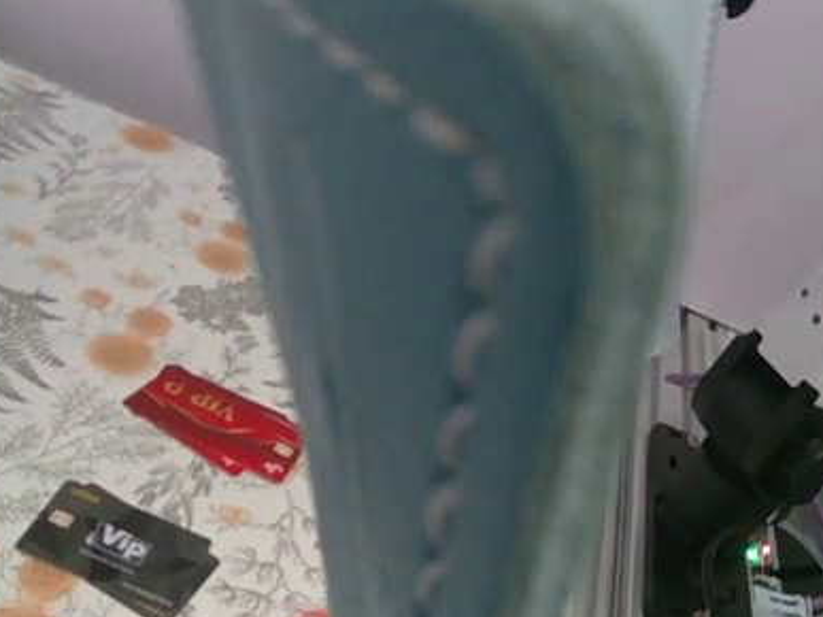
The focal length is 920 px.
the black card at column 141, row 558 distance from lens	47.3 centimetres
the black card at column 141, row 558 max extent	8.9 centimetres
